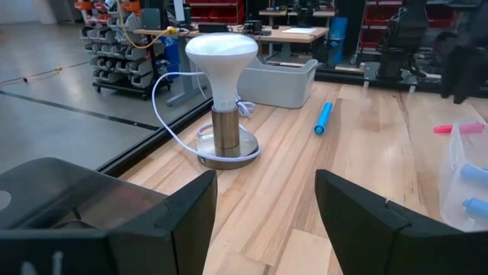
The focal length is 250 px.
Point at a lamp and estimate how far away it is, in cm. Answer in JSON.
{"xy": [223, 53], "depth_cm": 29.2}
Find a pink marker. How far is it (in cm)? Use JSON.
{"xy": [475, 127], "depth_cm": 45.7}
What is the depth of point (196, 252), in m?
0.076
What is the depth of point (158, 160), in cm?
39.1
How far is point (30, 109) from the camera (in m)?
2.859
